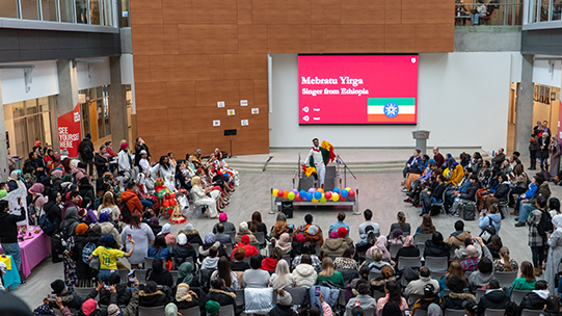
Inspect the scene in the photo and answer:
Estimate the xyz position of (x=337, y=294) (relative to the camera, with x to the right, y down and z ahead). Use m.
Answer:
(0.80, 1.93, 9.27)

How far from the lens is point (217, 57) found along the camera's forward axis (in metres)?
24.4

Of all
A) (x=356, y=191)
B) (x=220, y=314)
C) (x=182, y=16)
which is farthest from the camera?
(x=182, y=16)

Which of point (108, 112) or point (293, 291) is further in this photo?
point (108, 112)

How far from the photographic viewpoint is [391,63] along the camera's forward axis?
24793 mm

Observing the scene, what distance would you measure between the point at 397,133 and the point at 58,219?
15.1 meters

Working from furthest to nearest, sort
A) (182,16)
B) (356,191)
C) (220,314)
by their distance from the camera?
(182,16), (356,191), (220,314)

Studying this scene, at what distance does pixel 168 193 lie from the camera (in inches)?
653

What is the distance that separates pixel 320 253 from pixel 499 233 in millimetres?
5444

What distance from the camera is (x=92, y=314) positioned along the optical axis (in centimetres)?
807

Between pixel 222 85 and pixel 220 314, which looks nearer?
pixel 220 314

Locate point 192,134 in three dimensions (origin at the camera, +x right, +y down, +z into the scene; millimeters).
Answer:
(-3211, -838, 24559)

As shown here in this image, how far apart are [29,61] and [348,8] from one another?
10963mm

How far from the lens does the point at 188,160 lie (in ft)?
63.9

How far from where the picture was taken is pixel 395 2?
24192 mm

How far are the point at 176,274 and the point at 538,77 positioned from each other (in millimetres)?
18590

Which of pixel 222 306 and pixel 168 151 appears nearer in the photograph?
pixel 222 306

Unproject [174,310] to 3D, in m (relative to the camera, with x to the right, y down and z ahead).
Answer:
(-1.30, 1.86, 8.08)

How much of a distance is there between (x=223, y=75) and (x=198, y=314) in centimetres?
1647

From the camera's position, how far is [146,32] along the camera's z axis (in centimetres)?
2393

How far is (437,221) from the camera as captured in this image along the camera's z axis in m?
16.0

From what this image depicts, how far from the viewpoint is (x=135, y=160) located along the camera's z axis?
2000 centimetres

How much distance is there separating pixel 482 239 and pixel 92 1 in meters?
18.3
